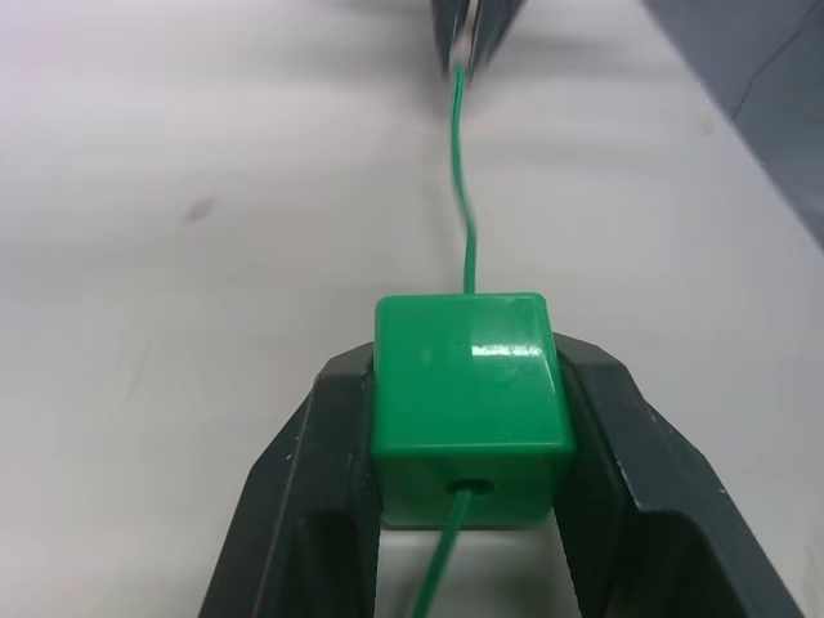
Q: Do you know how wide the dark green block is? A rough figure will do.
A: around 27 mm
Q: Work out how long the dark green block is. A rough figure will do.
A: around 39 mm
